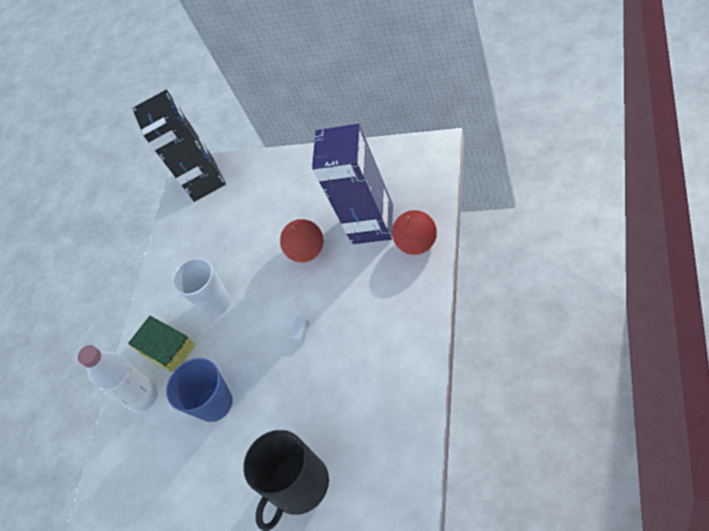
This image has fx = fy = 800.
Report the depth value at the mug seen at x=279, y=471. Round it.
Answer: ~115 centimeters
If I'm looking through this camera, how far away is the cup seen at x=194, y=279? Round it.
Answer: ~132 centimeters
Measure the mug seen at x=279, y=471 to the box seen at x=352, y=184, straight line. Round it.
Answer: ~43 centimeters
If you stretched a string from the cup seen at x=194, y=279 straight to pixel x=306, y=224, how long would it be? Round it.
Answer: ~20 centimeters
